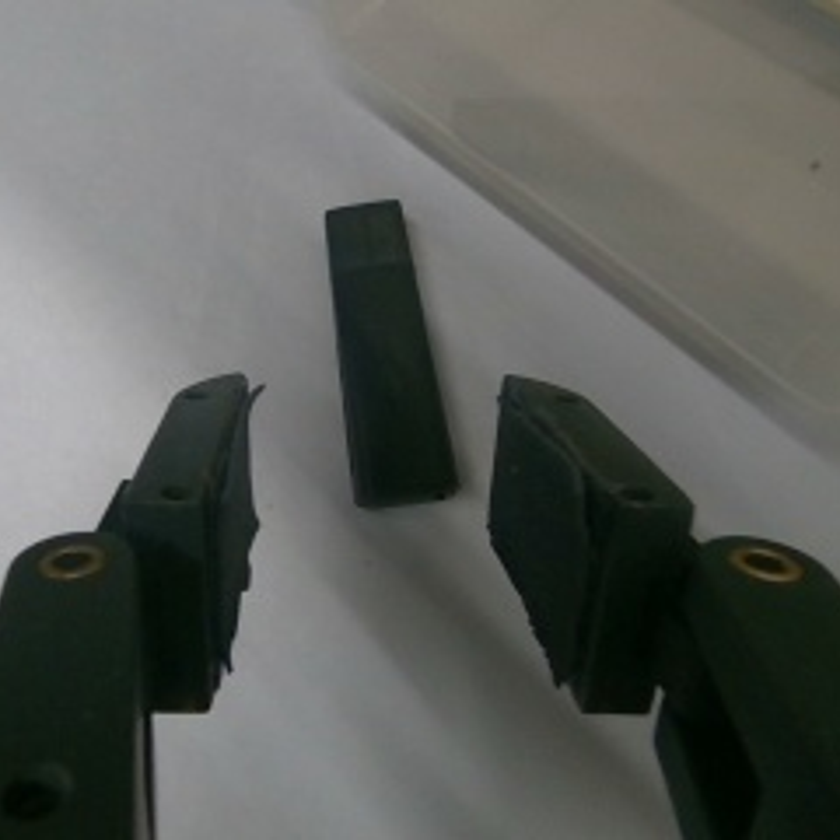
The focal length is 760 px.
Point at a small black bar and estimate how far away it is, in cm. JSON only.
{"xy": [386, 351], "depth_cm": 14.0}
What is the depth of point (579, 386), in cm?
14.3
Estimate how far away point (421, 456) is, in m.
0.132
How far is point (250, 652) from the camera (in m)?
0.133
